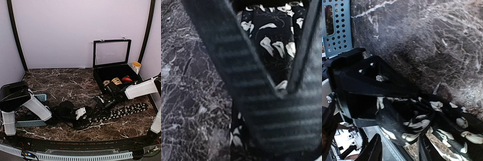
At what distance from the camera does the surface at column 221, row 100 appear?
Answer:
13.9 cm.
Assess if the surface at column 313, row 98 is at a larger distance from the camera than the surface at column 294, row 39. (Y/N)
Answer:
N.
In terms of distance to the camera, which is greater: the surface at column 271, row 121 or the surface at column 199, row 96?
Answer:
The surface at column 199, row 96.
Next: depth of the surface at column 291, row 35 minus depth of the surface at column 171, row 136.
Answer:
2.8 cm.
